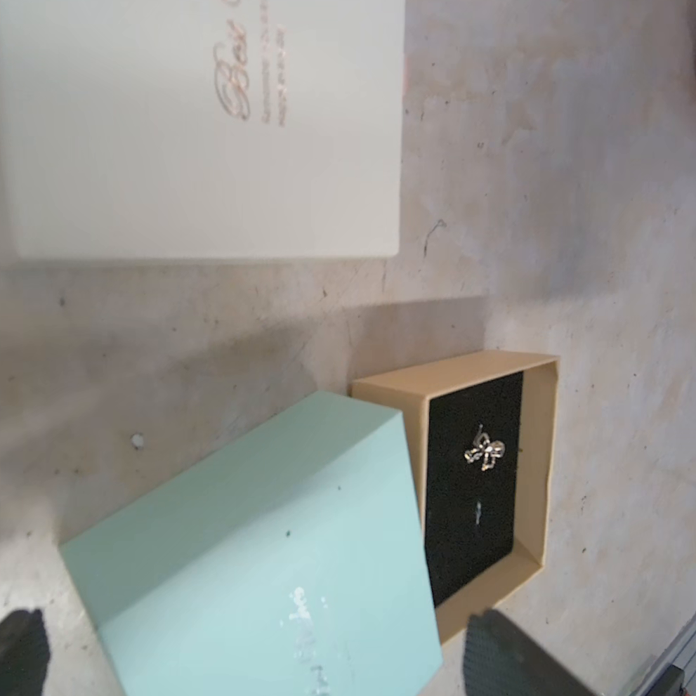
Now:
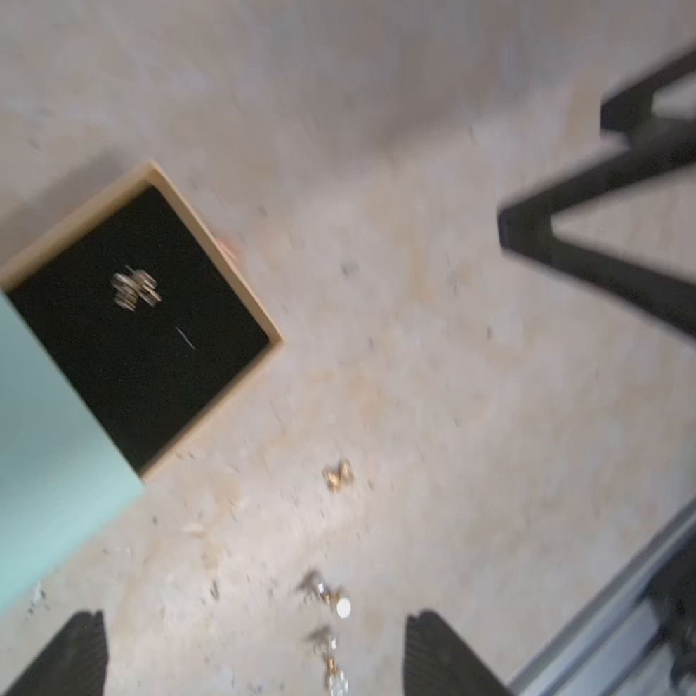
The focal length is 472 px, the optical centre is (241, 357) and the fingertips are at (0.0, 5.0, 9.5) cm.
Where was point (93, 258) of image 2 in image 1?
[467, 403]
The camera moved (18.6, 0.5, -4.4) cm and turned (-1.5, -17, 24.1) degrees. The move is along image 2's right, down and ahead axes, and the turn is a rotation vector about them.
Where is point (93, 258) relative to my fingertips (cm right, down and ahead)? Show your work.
Same point in image 1: (467, 403)
Lens distortion: small
Without the rotation = (467, 403) rotated by (1.5, 17, -24.1) degrees = (667, 248)
Disparity in x = 667 - 93 = 574 px
Pixels from centre = 667 - 241 = 426 px
Depth = (focal length * move right - pixels from centre * move ahead) / disparity = (472 * 18.6 - 426 * (-4.4)) / 574 = (8779.2 - (-1874.4)) / 574 = 10653.6 / 574 = 18.6 cm
Right of the camera ~ -5.8 cm
Down from the camera ~ -3.7 cm
From the fingertips = (right, down, depth) - fingertips = (-5.8, -3.7, 18.6) - (0.0, 5.0, 9.5) = (-5.8, -8.7, 9.1) cm
If I closed now, would that point be between the fingertips? no
